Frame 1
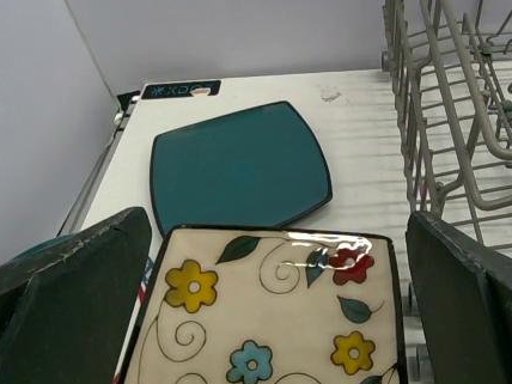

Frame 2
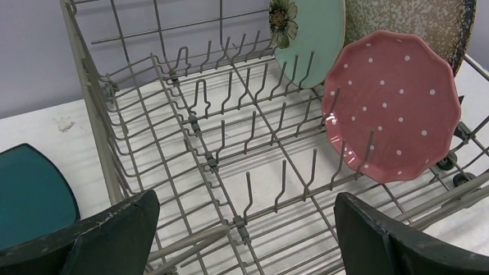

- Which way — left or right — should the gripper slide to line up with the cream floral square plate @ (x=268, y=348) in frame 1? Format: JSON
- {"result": "left"}
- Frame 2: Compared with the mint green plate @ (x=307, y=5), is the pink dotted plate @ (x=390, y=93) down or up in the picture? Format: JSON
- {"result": "down"}
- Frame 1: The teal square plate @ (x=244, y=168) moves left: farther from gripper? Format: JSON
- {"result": true}
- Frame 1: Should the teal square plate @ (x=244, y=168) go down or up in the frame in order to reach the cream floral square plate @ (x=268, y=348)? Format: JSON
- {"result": "down"}
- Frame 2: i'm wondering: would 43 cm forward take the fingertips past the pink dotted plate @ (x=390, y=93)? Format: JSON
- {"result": true}
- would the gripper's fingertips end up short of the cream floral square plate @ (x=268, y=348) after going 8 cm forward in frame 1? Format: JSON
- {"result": false}
